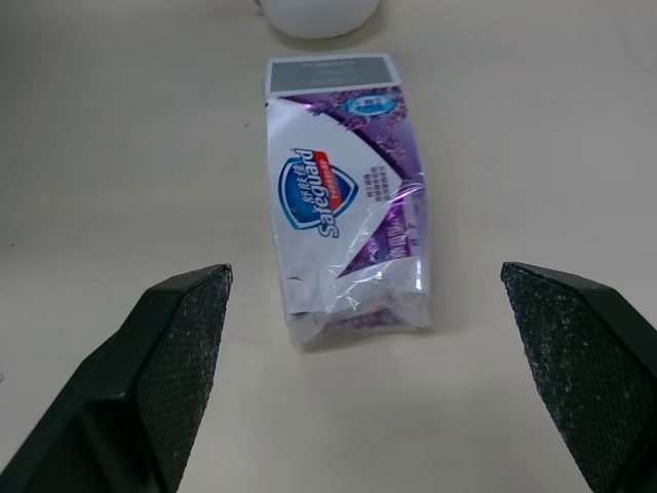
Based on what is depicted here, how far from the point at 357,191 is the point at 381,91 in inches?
2.17

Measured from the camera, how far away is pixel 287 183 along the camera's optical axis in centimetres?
15.6

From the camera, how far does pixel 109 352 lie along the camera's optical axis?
0.199 feet

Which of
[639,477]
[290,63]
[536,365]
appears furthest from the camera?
[290,63]

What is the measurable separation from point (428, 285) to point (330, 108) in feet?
0.287

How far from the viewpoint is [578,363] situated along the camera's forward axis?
0.072m

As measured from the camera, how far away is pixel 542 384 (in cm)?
8.5

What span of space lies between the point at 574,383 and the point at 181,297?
0.074 metres

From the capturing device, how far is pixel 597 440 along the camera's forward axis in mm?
67

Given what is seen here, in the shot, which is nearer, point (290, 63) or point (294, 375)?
point (294, 375)

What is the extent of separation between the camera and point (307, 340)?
5.70 inches

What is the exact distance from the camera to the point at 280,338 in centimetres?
15.1

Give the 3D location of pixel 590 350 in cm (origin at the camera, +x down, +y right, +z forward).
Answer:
(1.8, 4.5, 6.9)

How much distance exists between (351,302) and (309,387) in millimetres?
33

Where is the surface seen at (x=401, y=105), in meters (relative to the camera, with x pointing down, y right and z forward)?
(-0.062, 0.031, 0.173)

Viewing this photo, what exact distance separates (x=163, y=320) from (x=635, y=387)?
0.074m

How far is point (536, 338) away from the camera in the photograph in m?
0.087

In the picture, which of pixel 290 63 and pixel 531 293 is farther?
pixel 290 63

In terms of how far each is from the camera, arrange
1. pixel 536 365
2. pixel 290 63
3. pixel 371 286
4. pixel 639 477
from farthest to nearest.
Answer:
pixel 290 63 → pixel 371 286 → pixel 536 365 → pixel 639 477

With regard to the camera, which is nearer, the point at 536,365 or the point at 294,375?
the point at 536,365

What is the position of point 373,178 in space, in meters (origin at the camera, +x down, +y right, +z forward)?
(-0.027, 0.017, 0.157)

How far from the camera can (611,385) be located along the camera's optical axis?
0.209 ft
